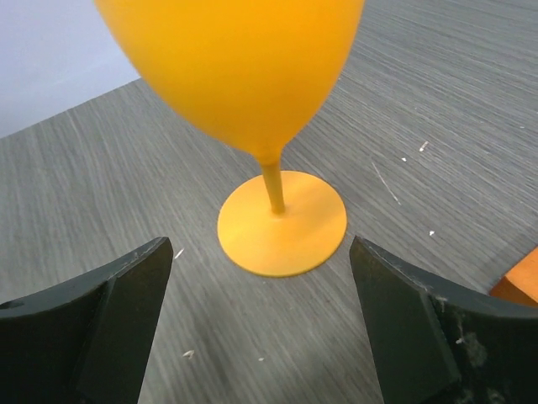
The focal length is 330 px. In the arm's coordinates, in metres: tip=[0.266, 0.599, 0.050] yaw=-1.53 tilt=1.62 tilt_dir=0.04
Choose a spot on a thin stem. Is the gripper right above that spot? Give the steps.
Thin stem: at (270, 170)
Going straight down, the gripper lands at: (259, 245)
Offset right in the image ≈ 0.008 m
Offset up in the image ≈ 0.028 m
Image right, in the arm's axes = (cos(yaw), sin(yaw)) = (cos(-1.53), sin(-1.53)) = (0.041, -0.999)
Image up, in the arm's axes = (-sin(yaw), cos(yaw)) = (0.999, 0.041)
Move = offset right × image right + offset up × image up = 0.008 × (0.041, -0.999) + 0.028 × (0.999, 0.041) = (0.028, -0.007) m
Target = tip + move = (0.266, 0.599) + (0.028, -0.007) = (0.294, 0.592) m
Length of the move = √(0.028² + (-0.007)²) = 0.029 m
Lined up (within 0.02 m)? 0.029 ≥ 0.02, so no
